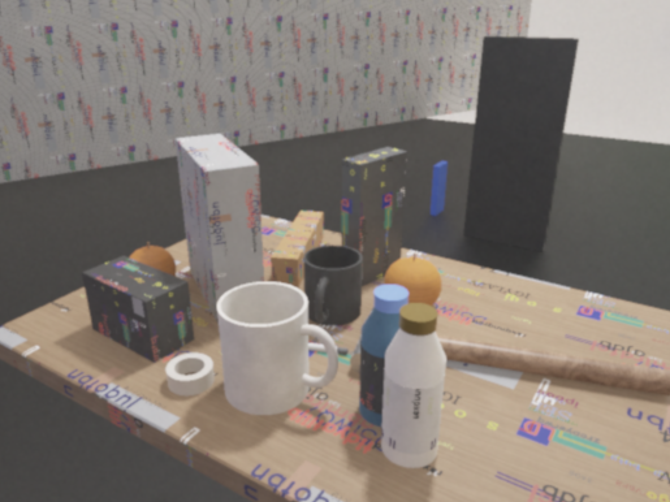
Input: Am I right that the bottle at [413, 389] is closer to the camera than the mug at [333, 284], or not?
Output: yes
Input: how far away is the spot at pixel [524, 351] from the camera in this shot
Output: Somewhere near 626 mm.
Input: Depth estimate for the hammer at [550, 364], please.
Output: Roughly 615 mm.
Input: What's the distance from my viewpoint to the spot at pixel [314, 282]?
Output: The depth is 701 mm.
Input: the spot at pixel [332, 224] or the spot at pixel [191, 138] nearer to camera
Output: The spot at pixel [191, 138] is nearer.
